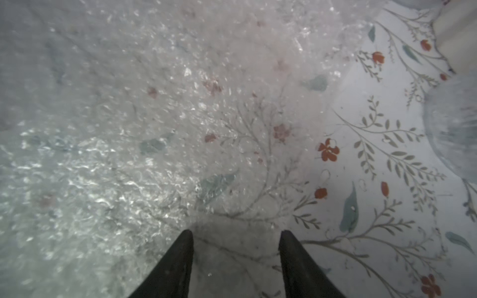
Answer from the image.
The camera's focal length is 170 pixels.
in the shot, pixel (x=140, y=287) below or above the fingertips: Below.
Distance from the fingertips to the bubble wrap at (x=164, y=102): 0.096 m.
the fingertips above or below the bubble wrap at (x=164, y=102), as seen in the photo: Below.
